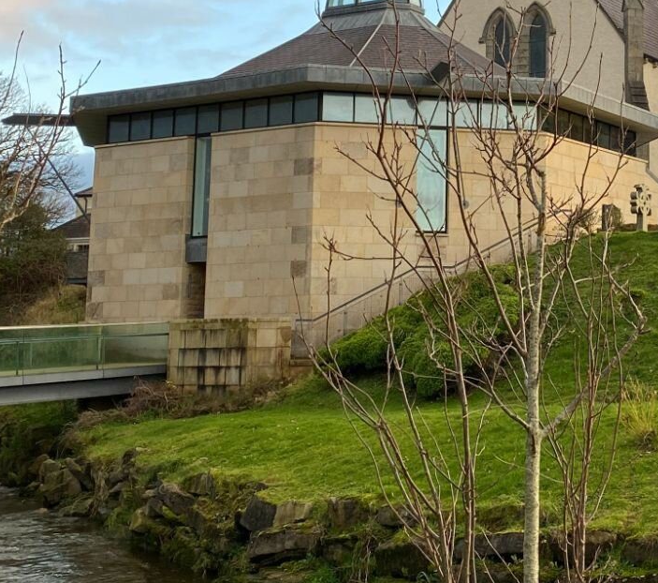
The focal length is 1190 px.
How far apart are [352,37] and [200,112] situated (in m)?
7.62

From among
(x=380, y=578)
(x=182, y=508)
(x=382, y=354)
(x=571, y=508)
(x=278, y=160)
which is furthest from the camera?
(x=278, y=160)

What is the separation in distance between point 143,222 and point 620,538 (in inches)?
815

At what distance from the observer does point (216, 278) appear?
1147 inches

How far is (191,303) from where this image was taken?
30.3 metres

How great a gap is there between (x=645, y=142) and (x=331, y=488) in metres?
26.0

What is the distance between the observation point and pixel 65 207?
5342cm

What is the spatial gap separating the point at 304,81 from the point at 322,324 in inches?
221

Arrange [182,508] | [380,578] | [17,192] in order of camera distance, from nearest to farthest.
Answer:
[17,192]
[380,578]
[182,508]

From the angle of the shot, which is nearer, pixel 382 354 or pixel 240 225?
pixel 382 354

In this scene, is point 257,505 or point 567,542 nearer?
point 567,542

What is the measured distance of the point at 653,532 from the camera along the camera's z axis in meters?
12.1

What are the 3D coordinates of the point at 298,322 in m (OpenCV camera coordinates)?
(-0.67, 0.66, 26.69)

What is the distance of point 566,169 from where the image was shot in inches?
1187

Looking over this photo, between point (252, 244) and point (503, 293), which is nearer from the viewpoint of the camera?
point (503, 293)

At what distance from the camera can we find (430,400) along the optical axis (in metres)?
21.5

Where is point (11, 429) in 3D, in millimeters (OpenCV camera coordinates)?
(-7485, 3194, 29455)

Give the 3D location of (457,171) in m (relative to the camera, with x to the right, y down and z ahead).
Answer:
(0.63, -0.58, 5.75)

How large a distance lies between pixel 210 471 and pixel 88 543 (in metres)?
2.14

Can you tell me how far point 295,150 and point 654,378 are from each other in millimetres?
11232

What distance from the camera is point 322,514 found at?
15391mm

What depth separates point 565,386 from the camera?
19.9 m

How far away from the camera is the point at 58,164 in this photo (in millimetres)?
46693
